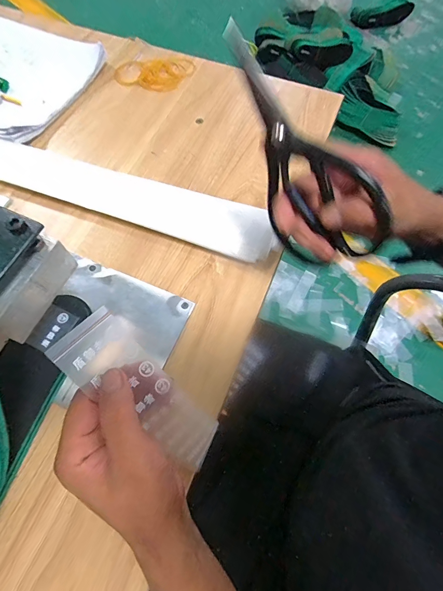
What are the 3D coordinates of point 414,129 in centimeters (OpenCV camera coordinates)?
(90.3, -77.5, 153.0)

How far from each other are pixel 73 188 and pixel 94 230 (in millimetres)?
60

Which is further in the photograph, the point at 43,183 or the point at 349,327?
the point at 349,327

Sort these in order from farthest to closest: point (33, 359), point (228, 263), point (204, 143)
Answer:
point (204, 143) > point (228, 263) > point (33, 359)

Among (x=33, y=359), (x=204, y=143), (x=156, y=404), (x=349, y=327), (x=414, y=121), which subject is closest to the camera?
(x=156, y=404)

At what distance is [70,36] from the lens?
52.0cm

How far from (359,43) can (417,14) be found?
730 millimetres

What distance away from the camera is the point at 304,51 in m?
1.664

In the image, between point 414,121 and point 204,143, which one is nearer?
point 204,143

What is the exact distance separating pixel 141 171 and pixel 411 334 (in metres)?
1.107

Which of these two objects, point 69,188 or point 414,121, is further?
point 414,121

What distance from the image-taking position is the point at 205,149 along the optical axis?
438 mm

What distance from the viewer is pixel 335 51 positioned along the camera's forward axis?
163.0cm

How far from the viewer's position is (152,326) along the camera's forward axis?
333 mm

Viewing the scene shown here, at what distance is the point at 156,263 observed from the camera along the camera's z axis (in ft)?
1.213

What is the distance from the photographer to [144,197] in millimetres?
390

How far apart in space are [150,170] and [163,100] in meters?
0.140

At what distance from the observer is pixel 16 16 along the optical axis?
1.793 ft

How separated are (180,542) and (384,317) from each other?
116.4cm

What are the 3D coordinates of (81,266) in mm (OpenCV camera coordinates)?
(-156, -33, 365)

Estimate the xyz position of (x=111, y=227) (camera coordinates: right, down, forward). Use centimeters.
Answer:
(-13.0, -8.1, 38.8)

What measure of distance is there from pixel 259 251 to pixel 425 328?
1.062 meters

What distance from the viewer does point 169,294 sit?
35.2 centimetres
